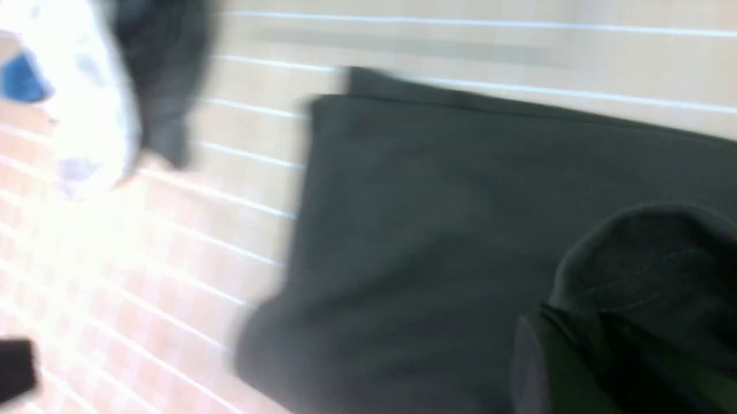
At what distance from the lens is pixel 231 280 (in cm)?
42.8

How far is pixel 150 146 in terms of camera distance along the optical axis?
1.677 ft

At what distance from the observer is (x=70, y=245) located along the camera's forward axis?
0.569 m

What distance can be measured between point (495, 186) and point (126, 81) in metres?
0.380

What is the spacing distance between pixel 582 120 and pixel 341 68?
184mm

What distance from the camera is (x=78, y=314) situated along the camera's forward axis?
54.1 cm

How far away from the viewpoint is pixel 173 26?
49.6 centimetres

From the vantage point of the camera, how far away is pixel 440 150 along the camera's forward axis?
340 mm

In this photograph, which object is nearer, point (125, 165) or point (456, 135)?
point (456, 135)

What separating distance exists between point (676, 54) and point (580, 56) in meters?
0.048

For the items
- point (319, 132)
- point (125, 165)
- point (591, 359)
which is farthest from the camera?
point (125, 165)

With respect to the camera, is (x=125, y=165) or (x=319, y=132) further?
(x=125, y=165)

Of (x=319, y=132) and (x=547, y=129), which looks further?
(x=319, y=132)

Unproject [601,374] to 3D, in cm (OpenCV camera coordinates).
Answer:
(3.7, 2.7, 8.8)

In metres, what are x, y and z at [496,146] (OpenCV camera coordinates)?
(0.072, -0.043, 0.319)

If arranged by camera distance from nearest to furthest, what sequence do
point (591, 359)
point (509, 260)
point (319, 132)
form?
1. point (591, 359)
2. point (509, 260)
3. point (319, 132)

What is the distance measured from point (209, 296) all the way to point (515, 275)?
263 millimetres

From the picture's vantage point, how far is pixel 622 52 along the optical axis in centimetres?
28.9

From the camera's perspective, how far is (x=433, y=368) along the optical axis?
32.0 centimetres

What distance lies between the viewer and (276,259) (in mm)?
404

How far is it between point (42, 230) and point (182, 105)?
263 mm

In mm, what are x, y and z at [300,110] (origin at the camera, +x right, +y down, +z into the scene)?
(-62, -84, 413)

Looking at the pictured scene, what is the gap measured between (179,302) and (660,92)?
0.396 metres
